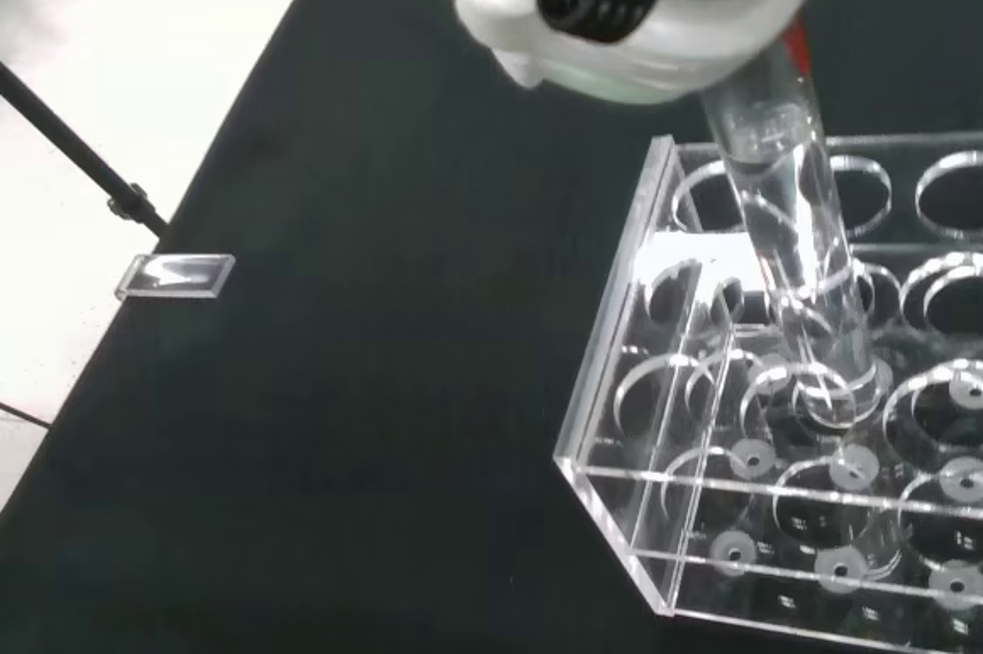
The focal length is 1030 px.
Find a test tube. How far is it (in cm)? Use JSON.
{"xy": [763, 112], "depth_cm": 16.1}
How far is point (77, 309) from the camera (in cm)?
166.7
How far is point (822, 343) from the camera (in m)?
0.203
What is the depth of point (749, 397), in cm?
26.5
